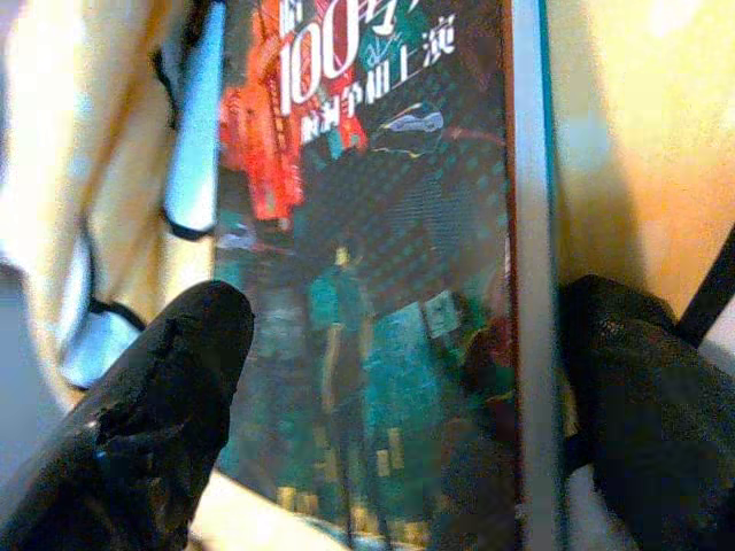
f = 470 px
### How far away does the surface at <687, 147> sit from the point where this was shot (centimeters)?
8.1 cm

### The surface at <587, 118> and the surface at <110, 204>: which of them is farther from the lens?
the surface at <110, 204>

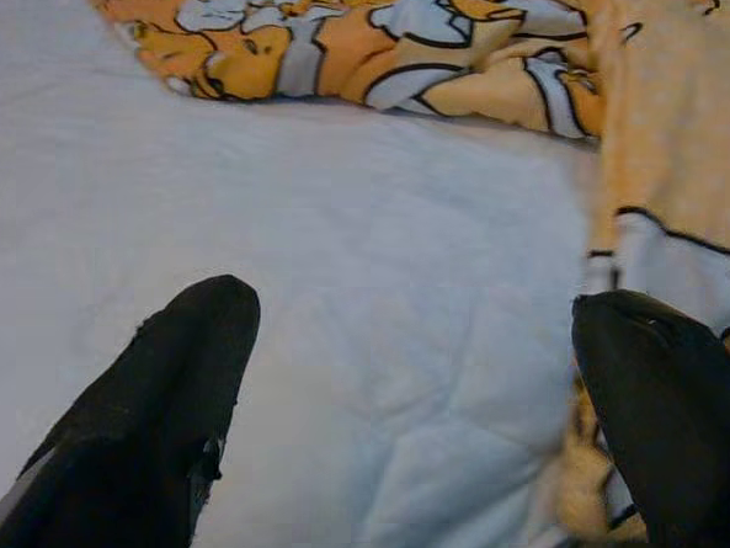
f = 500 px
### How far away does the surface at <337, 393> sit from the point where this was shot (centimeters)?
29.5 cm

### The surface at <286, 158> and the surface at <113, 383>: which of them is farther from the lens?
the surface at <286, 158>

